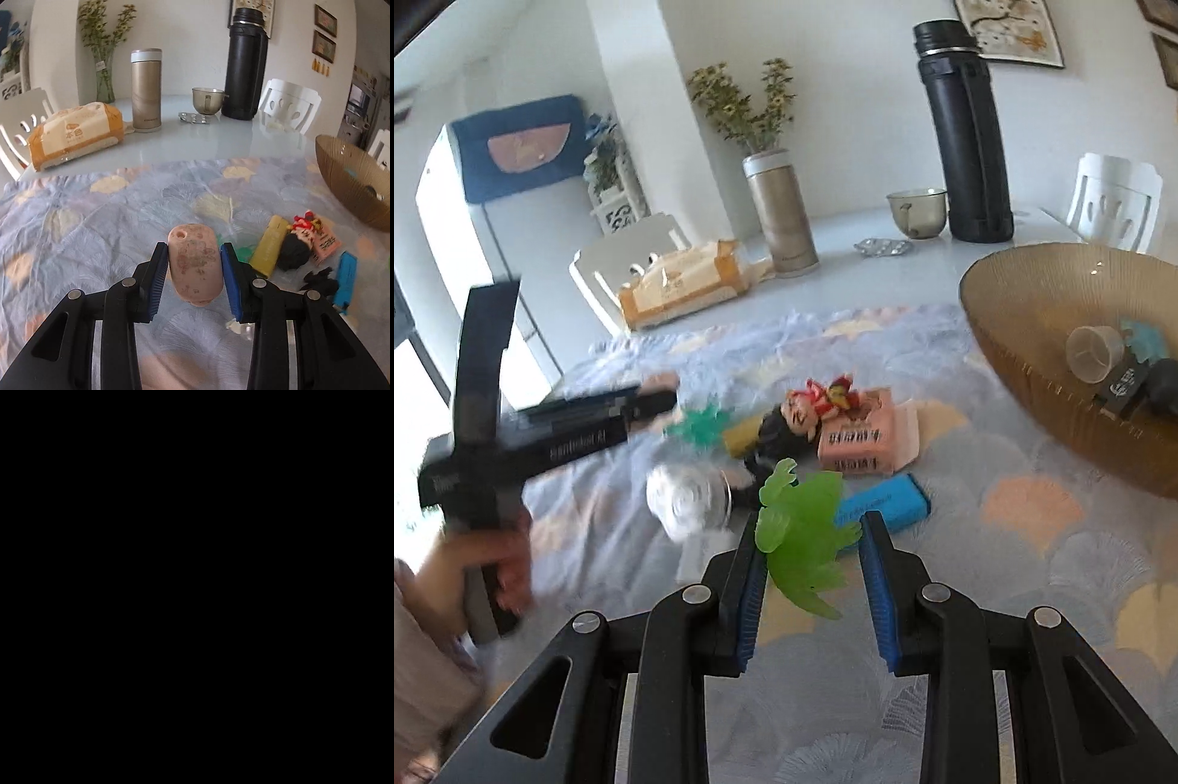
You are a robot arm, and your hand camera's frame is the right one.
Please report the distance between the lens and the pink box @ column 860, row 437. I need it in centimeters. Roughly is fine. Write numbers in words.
twenty centimetres
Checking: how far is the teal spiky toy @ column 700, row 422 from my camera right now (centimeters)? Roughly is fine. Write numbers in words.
twenty-seven centimetres
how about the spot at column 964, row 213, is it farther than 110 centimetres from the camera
no
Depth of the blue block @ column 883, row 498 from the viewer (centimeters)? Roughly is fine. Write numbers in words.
seventeen centimetres
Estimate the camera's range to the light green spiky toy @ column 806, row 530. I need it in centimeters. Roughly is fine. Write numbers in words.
eleven centimetres
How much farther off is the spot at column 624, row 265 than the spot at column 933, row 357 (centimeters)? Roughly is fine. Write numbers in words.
forty-nine centimetres
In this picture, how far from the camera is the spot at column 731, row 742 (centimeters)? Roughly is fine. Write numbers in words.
ten centimetres
